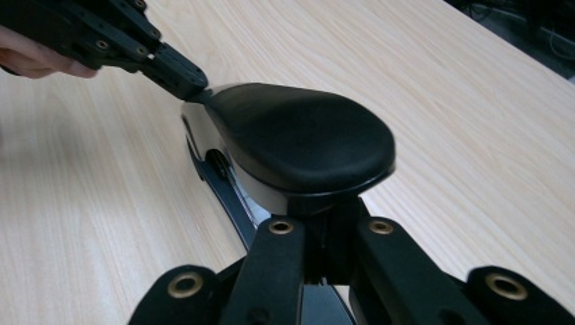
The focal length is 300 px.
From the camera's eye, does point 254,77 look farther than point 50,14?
Yes

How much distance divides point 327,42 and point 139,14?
0.786 feet

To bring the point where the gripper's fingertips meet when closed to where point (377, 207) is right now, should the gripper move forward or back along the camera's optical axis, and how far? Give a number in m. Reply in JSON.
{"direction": "forward", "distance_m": 0.147}

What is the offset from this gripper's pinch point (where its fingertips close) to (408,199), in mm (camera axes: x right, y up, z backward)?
(101, -27, -153)

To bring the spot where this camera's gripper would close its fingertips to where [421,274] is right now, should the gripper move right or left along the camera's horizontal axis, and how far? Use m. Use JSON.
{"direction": "right", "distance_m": 0.017}

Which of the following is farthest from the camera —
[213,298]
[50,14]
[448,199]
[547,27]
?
[547,27]

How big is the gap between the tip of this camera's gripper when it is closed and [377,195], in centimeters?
17.2

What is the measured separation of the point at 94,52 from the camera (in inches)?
6.64

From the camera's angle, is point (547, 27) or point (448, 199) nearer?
point (448, 199)

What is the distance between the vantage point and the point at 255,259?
0.06 metres

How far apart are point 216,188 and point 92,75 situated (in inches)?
4.72

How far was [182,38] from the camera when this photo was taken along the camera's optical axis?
1.231 ft

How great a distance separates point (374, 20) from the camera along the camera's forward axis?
1.324 ft

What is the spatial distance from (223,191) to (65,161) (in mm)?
158

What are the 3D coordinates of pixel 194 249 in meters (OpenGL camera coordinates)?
(-0.074, -0.070, -0.236)

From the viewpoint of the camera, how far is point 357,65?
1.166 feet

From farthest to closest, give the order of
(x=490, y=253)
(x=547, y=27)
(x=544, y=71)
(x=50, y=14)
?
(x=547, y=27), (x=544, y=71), (x=490, y=253), (x=50, y=14)

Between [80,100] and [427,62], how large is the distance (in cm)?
40.2

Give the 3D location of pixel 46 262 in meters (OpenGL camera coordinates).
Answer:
(-0.187, -0.078, -0.227)

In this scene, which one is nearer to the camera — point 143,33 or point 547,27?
point 143,33

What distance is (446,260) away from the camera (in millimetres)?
237

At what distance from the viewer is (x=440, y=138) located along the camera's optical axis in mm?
301

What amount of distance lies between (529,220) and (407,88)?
6.88 inches

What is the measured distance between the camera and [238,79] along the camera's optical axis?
0.34 meters

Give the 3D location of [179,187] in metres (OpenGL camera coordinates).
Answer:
(-0.096, -0.023, -0.264)

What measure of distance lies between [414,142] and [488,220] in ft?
0.31

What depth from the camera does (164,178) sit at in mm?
269
